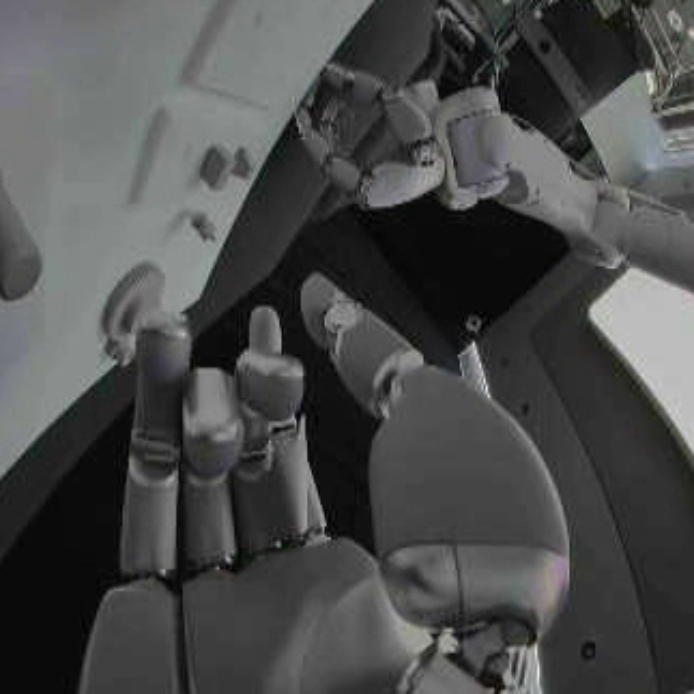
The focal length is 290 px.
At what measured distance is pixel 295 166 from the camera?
374 millimetres

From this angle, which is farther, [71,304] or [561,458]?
[561,458]

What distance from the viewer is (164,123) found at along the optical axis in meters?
0.119

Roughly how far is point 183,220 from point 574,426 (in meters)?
2.504

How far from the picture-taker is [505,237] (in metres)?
2.895

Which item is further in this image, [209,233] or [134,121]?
[209,233]

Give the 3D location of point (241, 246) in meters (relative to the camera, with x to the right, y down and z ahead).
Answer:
(-0.152, -0.120, 0.397)

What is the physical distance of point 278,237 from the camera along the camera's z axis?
1.874ft

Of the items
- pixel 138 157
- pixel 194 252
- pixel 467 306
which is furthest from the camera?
pixel 467 306

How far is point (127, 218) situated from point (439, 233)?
3.191 meters

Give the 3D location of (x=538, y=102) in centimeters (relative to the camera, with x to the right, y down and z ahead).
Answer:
(70.5, -72.9, 80.2)

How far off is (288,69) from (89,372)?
0.846 ft

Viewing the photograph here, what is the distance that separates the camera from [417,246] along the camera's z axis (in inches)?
120.10

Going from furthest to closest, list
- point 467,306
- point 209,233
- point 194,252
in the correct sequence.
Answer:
point 467,306 → point 194,252 → point 209,233

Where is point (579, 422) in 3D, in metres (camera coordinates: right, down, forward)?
(1.775, 0.420, 1.772)

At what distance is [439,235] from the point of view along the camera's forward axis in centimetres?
299.0

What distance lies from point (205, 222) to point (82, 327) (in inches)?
4.45

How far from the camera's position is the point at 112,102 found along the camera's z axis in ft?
0.279

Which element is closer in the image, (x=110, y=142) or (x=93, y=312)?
(x=110, y=142)

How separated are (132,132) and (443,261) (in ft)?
10.665

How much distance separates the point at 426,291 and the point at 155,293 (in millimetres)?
3070

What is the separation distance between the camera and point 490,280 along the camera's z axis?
10.014ft

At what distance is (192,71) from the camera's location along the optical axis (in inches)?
4.50
